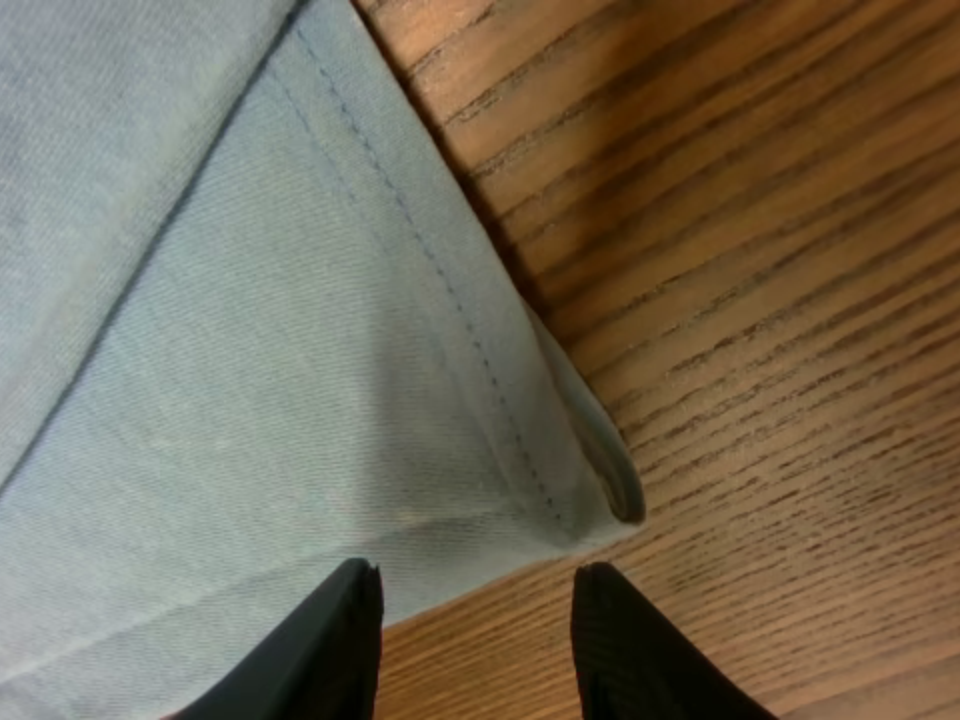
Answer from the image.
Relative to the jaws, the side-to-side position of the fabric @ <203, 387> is 5.2 centimeters to the left.
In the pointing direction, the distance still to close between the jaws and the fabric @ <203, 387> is 3.8 centimeters.
